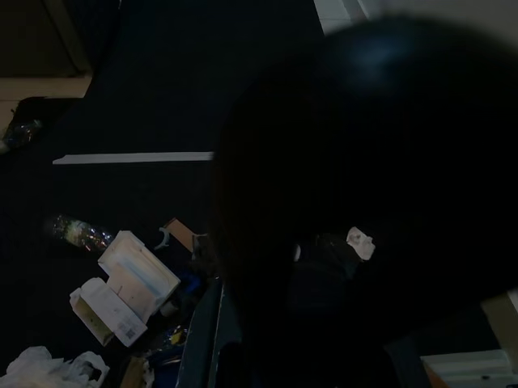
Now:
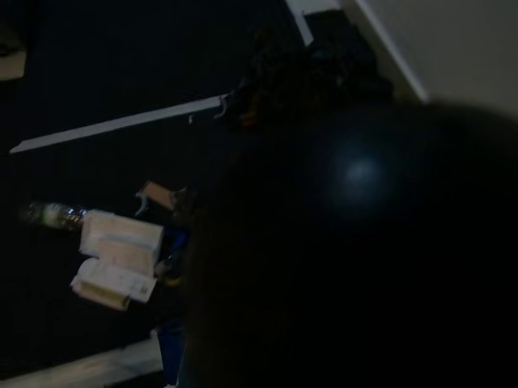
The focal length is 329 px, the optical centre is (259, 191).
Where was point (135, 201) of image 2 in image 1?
[158, 235]
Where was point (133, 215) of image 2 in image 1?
[153, 248]
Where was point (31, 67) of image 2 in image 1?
[92, 90]
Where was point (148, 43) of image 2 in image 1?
[203, 89]
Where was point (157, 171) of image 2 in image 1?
[185, 210]
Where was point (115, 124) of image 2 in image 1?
[155, 157]
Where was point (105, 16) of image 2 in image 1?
[170, 59]
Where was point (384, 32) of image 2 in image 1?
hidden
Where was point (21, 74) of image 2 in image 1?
[83, 95]
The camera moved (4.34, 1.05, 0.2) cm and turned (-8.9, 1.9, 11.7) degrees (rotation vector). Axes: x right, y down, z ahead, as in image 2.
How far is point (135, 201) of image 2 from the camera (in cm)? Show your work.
Match in image 1: (158, 235)
Lens distortion: small
With the camera's turn undone = (158, 235) rotated by (8.9, -1.9, -11.7) degrees = (153, 205)
Parallax in x = 153 - 135 = 18 px
Pixels from centre = 153 - 259 = -106 px
Depth = (focal length * move right - pixels from centre * move ahead) / parallax = (329 * 4.34 - (-106) * 0.2) / 18 = (1427.86 - (-21.2)) / 18 = 1449.06 / 18 = 80.5 cm
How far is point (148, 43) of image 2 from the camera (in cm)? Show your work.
Match in image 1: (203, 89)
Lens distortion: small
With the camera's turn undone = (203, 89) rotated by (8.9, -1.9, -11.7) degrees = (162, 45)
Parallax in x = 162 - 148 = 14 px
Pixels from centre = 162 - 259 = -97 px
Depth = (focal length * move right - pixels from centre * move ahead) / parallax = (329 * 4.34 - (-97) * 0.2) / 14 = (1427.86 - (-19.4)) / 14 = 1447.26 / 14 = 103.4 cm
